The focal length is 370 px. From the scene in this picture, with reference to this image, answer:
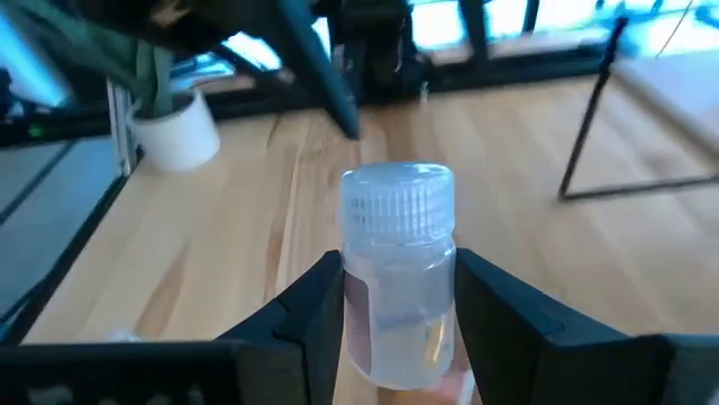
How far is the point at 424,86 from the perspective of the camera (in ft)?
1.76

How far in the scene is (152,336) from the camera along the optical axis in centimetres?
31.1

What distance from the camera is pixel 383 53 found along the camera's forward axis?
0.52m

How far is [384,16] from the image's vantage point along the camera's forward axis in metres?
0.47

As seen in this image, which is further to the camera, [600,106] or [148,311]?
[600,106]

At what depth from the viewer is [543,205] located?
0.37 m

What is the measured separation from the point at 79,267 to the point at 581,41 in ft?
2.51

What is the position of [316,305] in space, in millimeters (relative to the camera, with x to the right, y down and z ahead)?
(-10, 20, 71)

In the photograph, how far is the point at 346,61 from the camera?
0.57 m

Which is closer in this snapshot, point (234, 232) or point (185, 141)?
point (234, 232)

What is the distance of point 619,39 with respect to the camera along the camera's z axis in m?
0.27

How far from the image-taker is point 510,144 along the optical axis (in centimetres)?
44.7

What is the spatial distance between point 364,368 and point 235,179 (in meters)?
0.40

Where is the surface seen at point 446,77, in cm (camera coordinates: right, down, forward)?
(12.0, -19.2, 55.2)

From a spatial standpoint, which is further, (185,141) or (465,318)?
(185,141)

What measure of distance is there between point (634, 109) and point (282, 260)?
1.570 ft

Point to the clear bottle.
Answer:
(398, 270)

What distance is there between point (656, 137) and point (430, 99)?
0.929 ft
